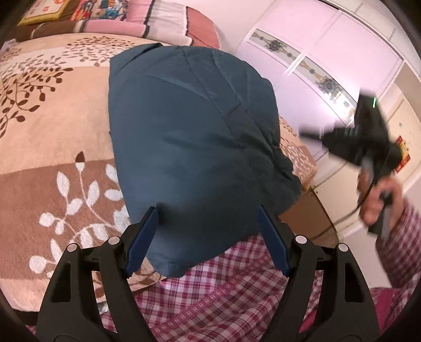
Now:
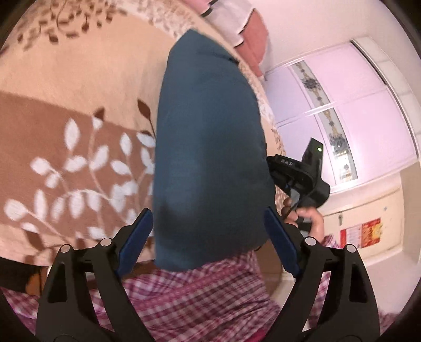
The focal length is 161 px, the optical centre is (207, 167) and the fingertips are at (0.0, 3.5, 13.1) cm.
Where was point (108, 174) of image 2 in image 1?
[105, 204]
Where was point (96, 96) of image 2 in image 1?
[72, 146]
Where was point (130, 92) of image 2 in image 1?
[100, 129]
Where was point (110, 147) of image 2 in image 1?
[99, 181]
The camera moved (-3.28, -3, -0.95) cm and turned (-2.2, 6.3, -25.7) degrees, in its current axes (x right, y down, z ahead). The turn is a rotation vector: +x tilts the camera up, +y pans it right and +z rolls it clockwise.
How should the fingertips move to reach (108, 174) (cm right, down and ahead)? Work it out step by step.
Same point in image 1: (105, 204)
Lens distortion: too large to triangulate
Estimated depth: about 15.5 cm
Right of the camera: about -11.0 cm
Down from the camera: about 0.7 cm
Offset = (right, down, depth) - fingertips = (-11.0, 0.7, 15.5) - (0.0, 3.5, 13.1) = (-11.0, -2.8, 2.4) cm
Between the fingers? no
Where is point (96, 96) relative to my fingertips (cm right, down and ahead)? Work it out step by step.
Same point in image 1: (72, 146)
Lens distortion: too large to triangulate
Estimated depth: about 15.0 cm
Right of the camera: about -13.9 cm
Down from the camera: about -8.8 cm
Offset = (right, down, depth) - fingertips = (-13.9, -8.8, 15.0) - (0.0, 3.5, 13.1) = (-13.9, -12.3, 1.9) cm
Between the fingers? no
